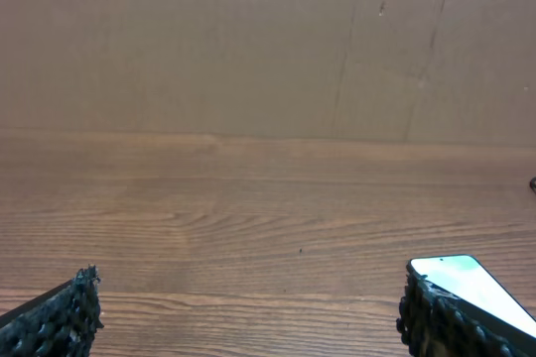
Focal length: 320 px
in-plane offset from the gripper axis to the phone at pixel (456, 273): 8 inches to the right, then 6 inches down
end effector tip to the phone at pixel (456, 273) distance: 12 inches
